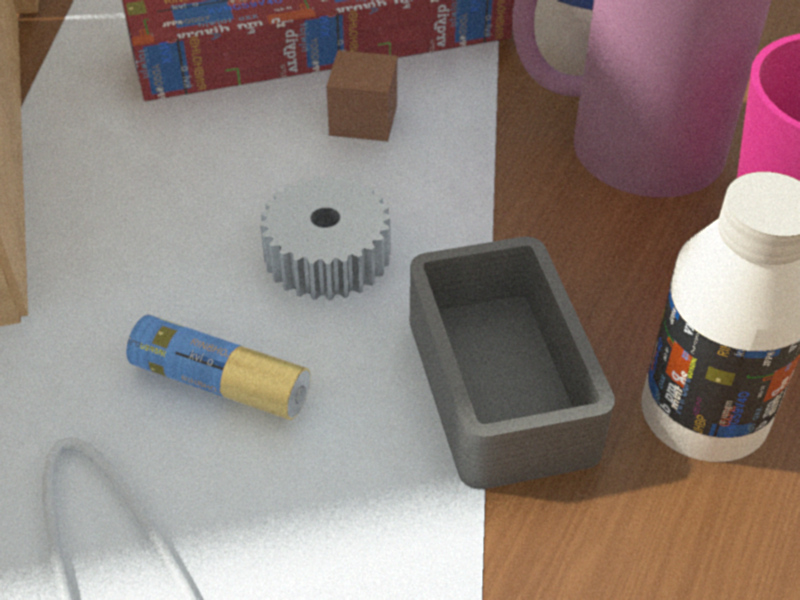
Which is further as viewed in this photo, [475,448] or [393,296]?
[393,296]

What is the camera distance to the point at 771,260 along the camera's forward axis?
359 millimetres

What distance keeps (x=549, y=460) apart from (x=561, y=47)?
0.254 m

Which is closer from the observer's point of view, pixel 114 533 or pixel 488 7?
pixel 114 533

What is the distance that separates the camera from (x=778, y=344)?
1.233ft

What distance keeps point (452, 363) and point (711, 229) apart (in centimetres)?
10.3

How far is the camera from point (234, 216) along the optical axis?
1.683 ft

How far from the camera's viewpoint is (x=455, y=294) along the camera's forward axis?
1.528ft

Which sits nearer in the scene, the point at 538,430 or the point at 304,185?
the point at 538,430

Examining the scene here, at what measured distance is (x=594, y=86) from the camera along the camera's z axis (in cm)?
50.7

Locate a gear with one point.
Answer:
[326, 237]

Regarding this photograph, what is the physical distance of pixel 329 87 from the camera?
1.742ft

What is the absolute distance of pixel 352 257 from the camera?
0.467 m

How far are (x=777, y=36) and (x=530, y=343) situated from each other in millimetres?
270

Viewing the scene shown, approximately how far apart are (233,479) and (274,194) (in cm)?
13.4

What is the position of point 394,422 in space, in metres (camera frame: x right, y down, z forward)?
(-0.002, 0.047, 0.435)

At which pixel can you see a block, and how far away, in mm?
(362,95), 531 mm

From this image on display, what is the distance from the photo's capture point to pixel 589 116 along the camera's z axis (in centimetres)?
52.0

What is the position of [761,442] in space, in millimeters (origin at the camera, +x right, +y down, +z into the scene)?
(136, 54, 427)
